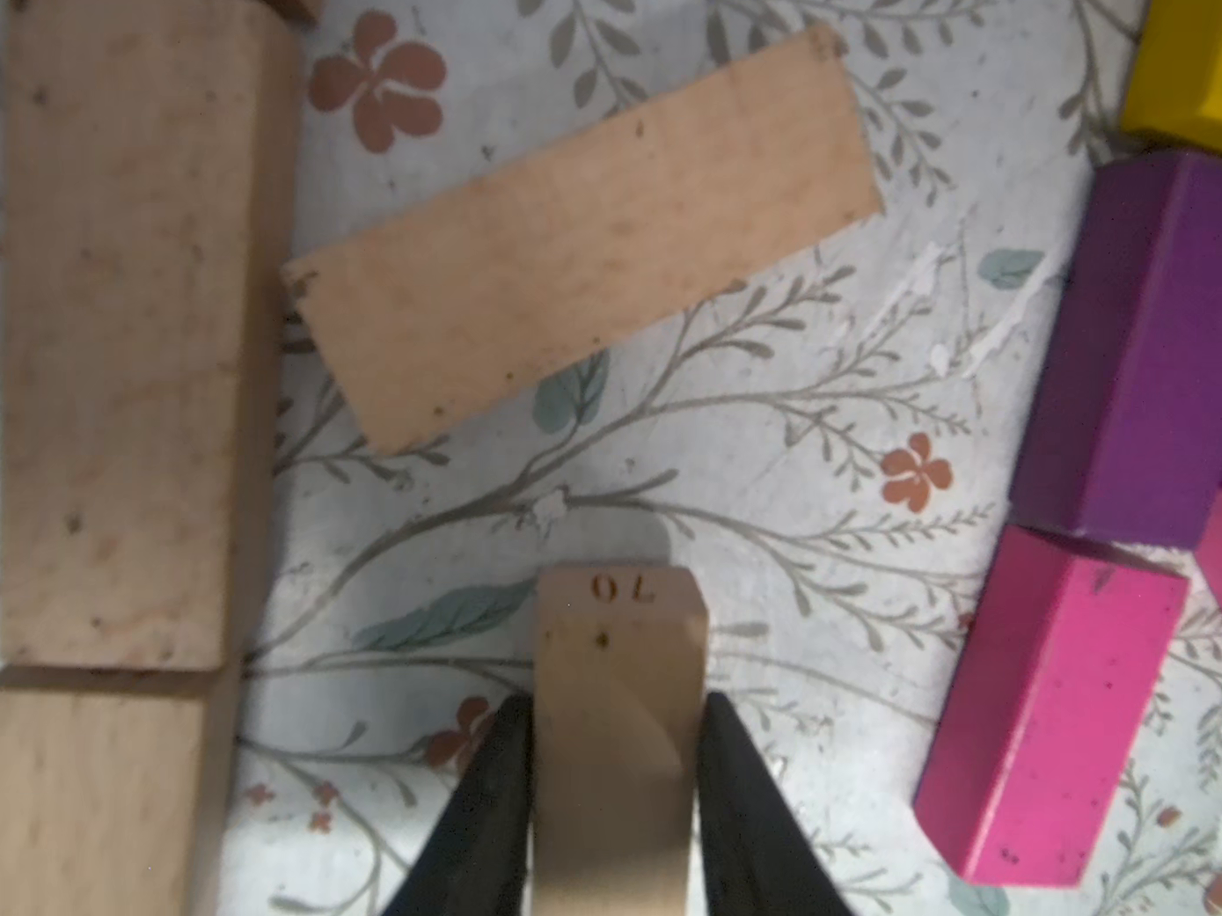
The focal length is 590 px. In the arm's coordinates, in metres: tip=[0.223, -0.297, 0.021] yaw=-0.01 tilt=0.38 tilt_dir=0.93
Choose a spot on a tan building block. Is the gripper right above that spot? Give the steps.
Tan building block: pixel (611, 649)
Spot straight below the gripper: (610, 723)
Error right in the image ≈ -0.002 m
Error up in the image ≈ 0.020 m
Image right, in the arm's axes = (cos(yaw), sin(yaw)) = (cos(-0.01), sin(-0.01)) = (1.000, -0.010)
Image up, in the arm's axes = (-sin(yaw), cos(yaw)) = (0.010, 1.000)
Move = error right × image right + error up × image up = -0.002 × (1.000, -0.010) + 0.020 × (0.010, 1.000) = (-0.002, 0.020) m
Target = tip + move = (0.223, -0.297) + (-0.002, 0.020) = (0.221, -0.277) m
Distance to move = √((-0.002)² + 0.020²) = 0.02010 m
Lined up (within 0.02 m)? 0.02010 ≥ 0.02, so no
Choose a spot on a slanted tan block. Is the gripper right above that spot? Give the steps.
Slanted tan block: pixel (578, 238)
Spot straight below the gripper: (610, 723)
Error right in the image ≈ -0.006 m
Error up in the image ≈ 0.071 m
Image right, in the arm's axes = (cos(yaw), sin(yaw)) = (cos(-0.01), sin(-0.01)) = (1.000, -0.010)
Image up, in the arm's axes = (-sin(yaw), cos(yaw)) = (0.010, 1.000)
Move = error right × image right + error up × image up = -0.006 × (1.000, -0.010) + 0.071 × (0.010, 1.000) = (-0.005, 0.071) m
Target = tip + move = (0.223, -0.297) + (-0.005, 0.071) = (0.218, -0.226) m
Distance to move = √((-0.005)² + 0.071²) = 0.071 m
Lined up (within 0.02 m)? 0.071 ≥ 0.02, so no
